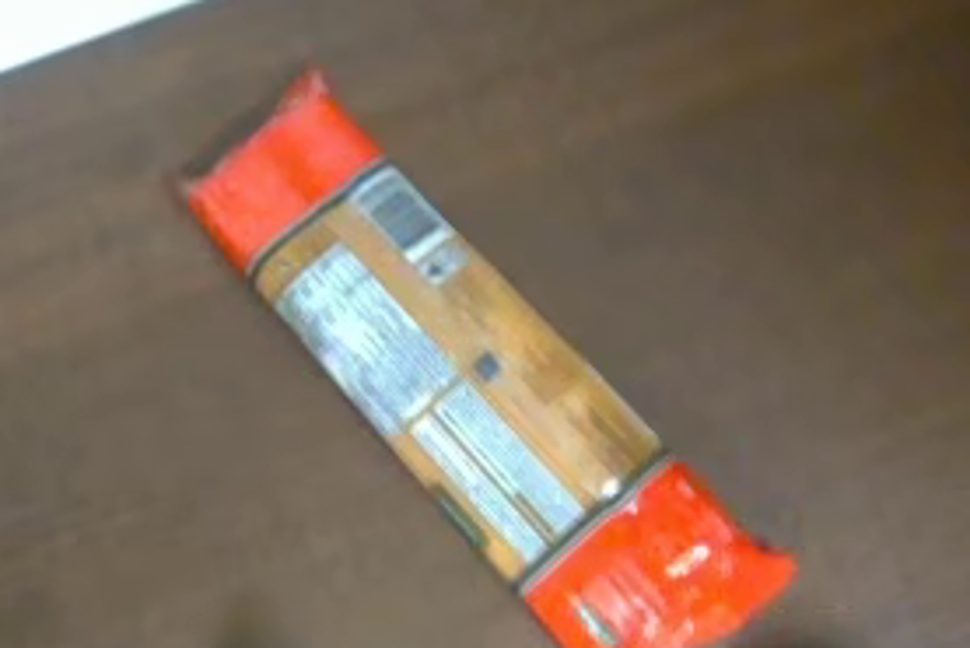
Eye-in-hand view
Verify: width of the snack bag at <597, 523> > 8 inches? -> No
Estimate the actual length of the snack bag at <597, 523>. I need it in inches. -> 11.7
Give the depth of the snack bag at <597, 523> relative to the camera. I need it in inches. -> 18.2
